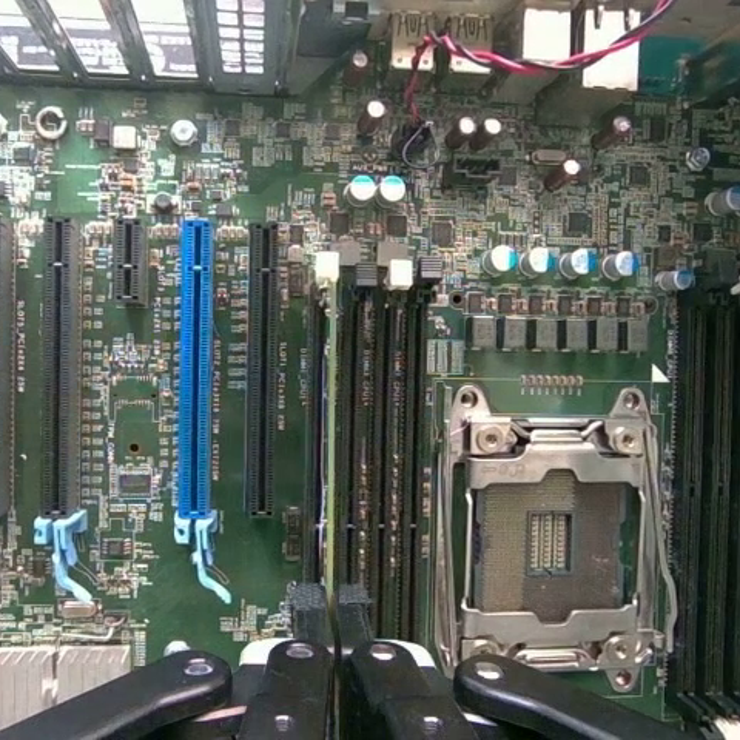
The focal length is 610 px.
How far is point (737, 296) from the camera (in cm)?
19.7
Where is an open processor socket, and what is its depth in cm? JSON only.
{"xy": [552, 534], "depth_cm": 20.1}
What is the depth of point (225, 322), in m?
0.194
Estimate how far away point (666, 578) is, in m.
0.203
